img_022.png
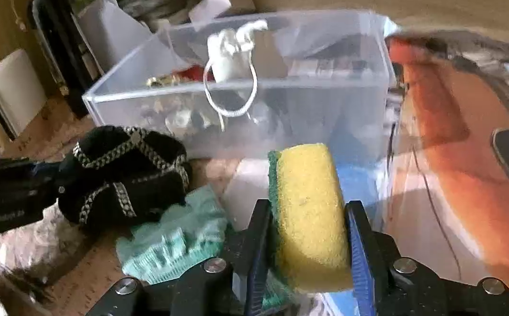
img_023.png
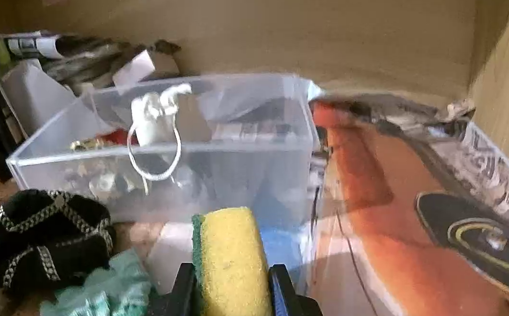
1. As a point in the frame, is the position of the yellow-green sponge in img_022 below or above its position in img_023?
above
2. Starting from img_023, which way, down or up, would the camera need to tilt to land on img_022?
down
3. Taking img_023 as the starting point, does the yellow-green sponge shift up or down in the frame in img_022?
up
